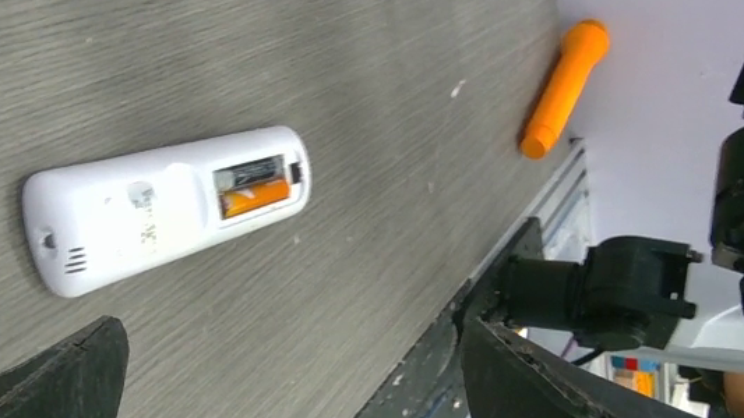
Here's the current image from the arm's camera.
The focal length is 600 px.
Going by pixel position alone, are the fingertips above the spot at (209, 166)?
No
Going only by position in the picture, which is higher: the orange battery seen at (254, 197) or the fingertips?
The orange battery seen at (254, 197)
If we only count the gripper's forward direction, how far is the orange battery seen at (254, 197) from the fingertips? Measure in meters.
Roughly 0.112 meters
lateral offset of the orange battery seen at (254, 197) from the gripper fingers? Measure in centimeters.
Left 2.3 centimeters
